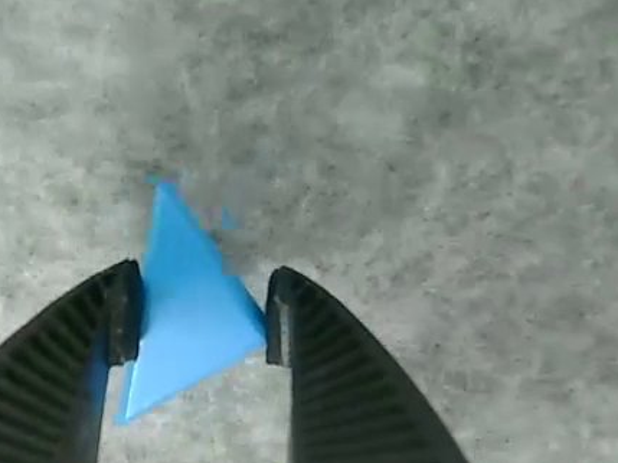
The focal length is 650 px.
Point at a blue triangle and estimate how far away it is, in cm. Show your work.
Position in the image: (186, 299)
Edge pixels: (144, 302), (262, 320)
Size in the image = √((262 − 144)² + (320 − 302)²) = 119 px
Physical size ≈ 2.2 cm
Distance from the camera = focal length × physical size ÷ size in the image = 650 × 2.2 ÷ 119 = 12.0 cm
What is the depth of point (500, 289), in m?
0.131
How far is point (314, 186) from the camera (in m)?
0.126
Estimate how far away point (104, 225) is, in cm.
13.1
